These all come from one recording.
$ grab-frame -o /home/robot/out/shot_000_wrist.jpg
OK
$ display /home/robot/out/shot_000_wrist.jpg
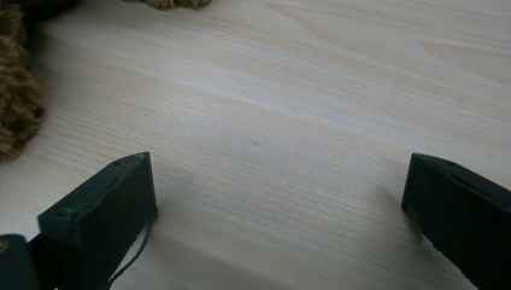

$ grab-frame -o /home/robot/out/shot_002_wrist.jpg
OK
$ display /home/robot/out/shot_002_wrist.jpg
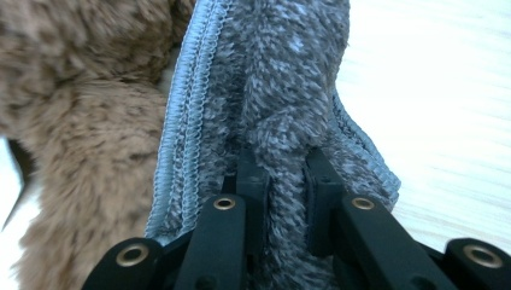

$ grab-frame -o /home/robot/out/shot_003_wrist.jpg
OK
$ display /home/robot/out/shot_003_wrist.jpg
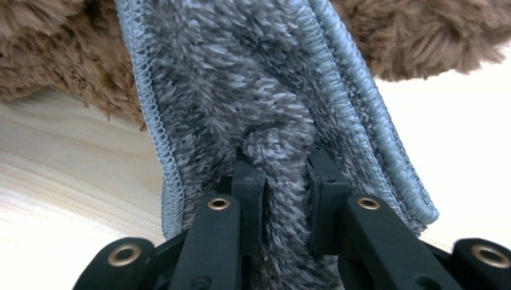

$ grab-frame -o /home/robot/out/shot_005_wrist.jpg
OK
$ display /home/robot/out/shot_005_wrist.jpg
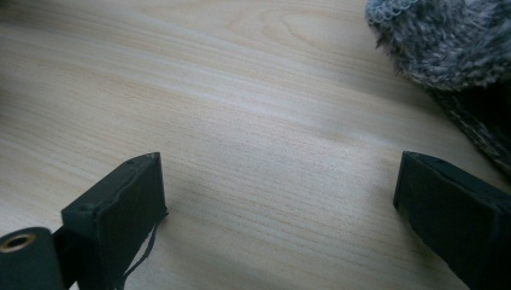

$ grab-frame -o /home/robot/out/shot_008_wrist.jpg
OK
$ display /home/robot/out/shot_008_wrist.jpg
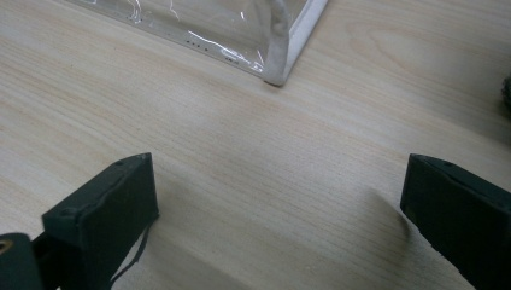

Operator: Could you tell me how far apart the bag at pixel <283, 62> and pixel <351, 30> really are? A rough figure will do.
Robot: 52 millimeters
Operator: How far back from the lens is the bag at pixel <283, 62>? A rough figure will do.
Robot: 132 millimeters
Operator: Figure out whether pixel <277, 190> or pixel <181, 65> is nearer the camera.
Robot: pixel <277, 190>
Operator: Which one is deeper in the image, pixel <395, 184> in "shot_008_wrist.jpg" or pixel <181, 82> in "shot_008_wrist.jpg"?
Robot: pixel <181, 82> in "shot_008_wrist.jpg"
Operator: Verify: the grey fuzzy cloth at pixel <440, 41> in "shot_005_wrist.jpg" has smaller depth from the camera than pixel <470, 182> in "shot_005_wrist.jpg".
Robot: no
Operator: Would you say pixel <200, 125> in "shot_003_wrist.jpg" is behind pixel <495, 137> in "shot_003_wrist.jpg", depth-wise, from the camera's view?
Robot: no
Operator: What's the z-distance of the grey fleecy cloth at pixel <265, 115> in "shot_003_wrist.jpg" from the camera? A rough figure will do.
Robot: 85 millimeters
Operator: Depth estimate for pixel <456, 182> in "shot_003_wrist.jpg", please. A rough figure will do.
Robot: 184 millimeters
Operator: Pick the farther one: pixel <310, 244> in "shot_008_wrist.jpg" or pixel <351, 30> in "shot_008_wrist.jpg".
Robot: pixel <351, 30> in "shot_008_wrist.jpg"
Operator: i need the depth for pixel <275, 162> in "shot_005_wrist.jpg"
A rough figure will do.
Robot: 113 millimeters
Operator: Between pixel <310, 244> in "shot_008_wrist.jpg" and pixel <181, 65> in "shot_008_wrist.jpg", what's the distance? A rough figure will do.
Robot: 106 millimeters
